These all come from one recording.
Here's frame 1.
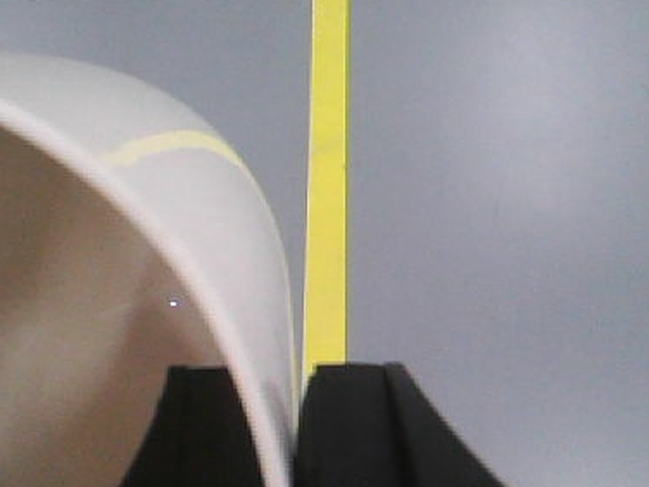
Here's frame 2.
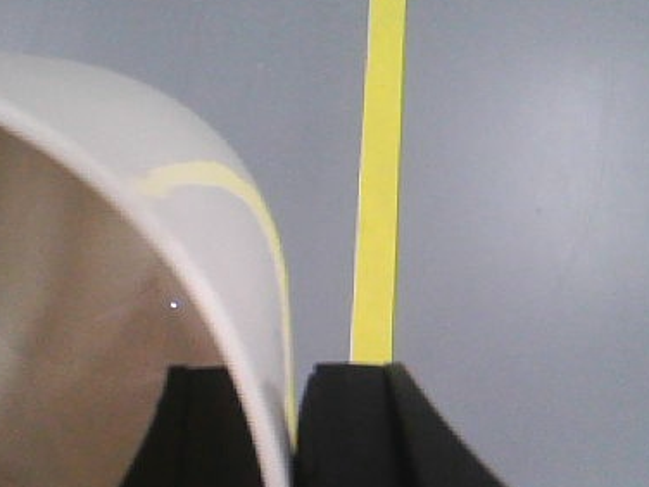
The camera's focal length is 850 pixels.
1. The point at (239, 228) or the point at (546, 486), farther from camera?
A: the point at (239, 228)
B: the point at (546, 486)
B
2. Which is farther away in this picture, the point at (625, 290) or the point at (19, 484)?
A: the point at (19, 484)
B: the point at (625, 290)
B
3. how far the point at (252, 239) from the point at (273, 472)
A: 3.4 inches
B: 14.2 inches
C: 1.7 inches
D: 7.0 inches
C
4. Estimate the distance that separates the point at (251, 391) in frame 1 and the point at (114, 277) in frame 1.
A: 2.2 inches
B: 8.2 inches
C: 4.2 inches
C
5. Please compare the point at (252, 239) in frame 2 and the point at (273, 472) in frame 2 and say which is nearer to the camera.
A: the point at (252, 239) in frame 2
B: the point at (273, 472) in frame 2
B
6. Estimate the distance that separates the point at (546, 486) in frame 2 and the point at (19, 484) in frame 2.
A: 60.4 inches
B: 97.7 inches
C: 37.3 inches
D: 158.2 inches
C
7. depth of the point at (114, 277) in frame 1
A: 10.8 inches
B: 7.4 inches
B
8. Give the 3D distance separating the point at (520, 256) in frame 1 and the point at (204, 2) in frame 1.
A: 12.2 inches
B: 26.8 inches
B
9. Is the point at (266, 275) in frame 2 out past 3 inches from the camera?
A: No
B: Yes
B
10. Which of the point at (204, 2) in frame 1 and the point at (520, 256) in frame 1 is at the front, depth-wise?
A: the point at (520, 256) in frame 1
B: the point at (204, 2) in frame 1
A
